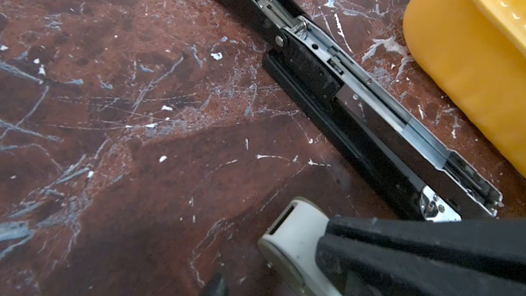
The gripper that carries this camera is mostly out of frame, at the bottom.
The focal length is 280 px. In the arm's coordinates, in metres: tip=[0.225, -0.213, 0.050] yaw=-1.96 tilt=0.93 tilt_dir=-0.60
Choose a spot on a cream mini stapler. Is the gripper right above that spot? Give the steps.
Cream mini stapler: at (294, 239)
Where the gripper would land: (257, 284)
Error right in the image ≈ 0.008 m
Error up in the image ≈ 0.016 m
Image right, in the arm's axes = (cos(yaw), sin(yaw)) = (cos(-1.96), sin(-1.96)) = (-0.379, -0.925)
Image up, in the arm's axes = (-sin(yaw), cos(yaw)) = (0.925, -0.379)
Move = error right × image right + error up × image up = 0.008 × (-0.379, -0.925) + 0.016 × (0.925, -0.379) = (0.012, -0.013) m
New position = tip + move = (0.225, -0.213) + (0.012, -0.013) = (0.237, -0.226) m
Length of the move = √(0.012² + (-0.013)²) = 0.018 m
Lined up (within 0.02 m)? 0.018 < 0.02, so yes
